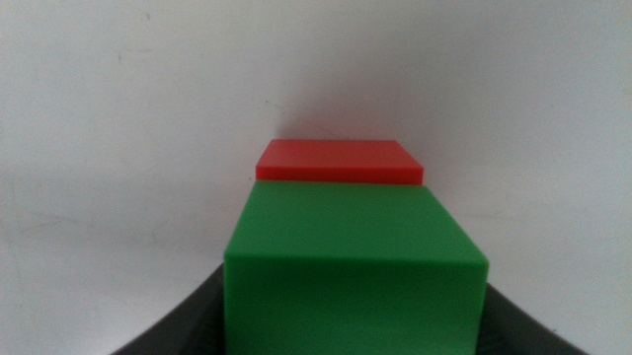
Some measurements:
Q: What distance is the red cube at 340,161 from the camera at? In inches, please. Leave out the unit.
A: 5.6
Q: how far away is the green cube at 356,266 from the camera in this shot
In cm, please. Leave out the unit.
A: 9.0
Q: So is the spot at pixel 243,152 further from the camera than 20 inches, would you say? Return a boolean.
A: False
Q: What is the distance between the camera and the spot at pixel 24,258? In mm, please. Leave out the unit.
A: 186
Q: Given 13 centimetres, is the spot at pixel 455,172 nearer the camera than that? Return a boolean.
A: False
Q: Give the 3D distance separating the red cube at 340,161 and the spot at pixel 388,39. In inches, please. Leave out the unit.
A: 2.0
